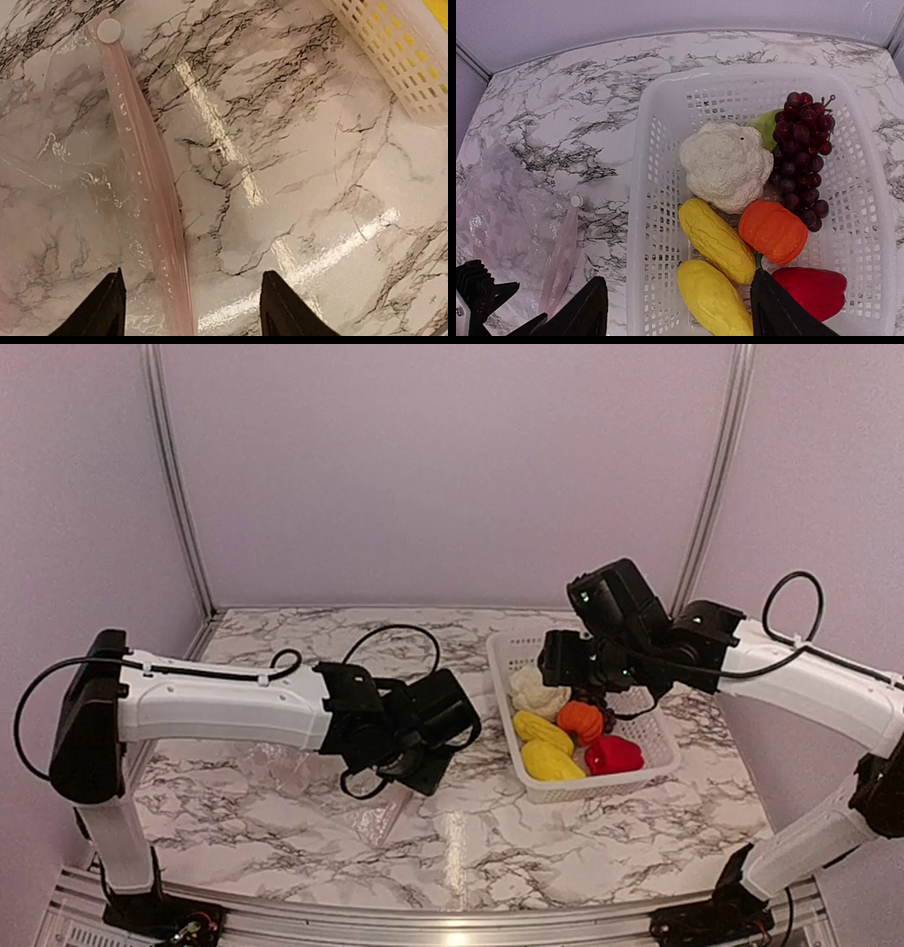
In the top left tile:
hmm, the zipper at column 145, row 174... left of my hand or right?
left

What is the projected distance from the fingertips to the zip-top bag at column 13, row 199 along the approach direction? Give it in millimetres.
106 mm

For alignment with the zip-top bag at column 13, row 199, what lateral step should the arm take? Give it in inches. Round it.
left 6 in

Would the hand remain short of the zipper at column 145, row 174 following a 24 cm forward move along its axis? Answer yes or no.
no

